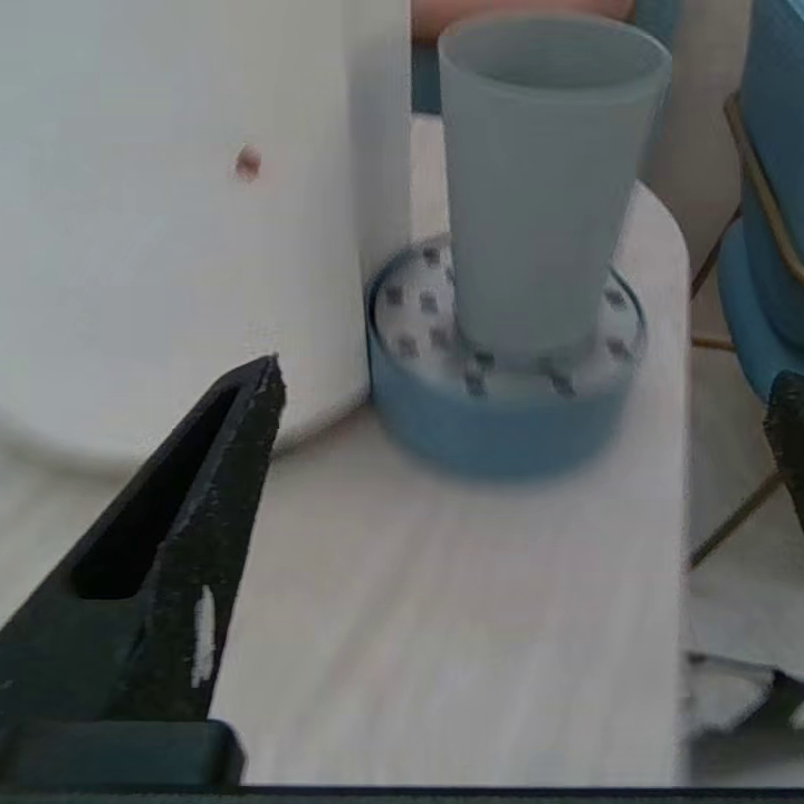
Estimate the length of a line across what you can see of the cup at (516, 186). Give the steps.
Actual span ≈ 6.6 cm
Endpoints: (449, 191), (635, 178)
Span in the image = √((635 − 449)² + (191 − 178)²) = 186 px
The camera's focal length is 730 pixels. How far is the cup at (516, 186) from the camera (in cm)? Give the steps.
Depth = focal length × actual span ÷ span in the image = 730 × 6.6 ÷ 186 = 25.9 cm
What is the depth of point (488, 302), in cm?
28.9
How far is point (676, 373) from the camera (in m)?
0.380
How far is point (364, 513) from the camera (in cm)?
31.5
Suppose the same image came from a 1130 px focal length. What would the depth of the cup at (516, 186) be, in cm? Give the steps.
Depth = focal length × actual span ÷ span in the image = 1130 × 6.6 ÷ 186 = 40.1 cm
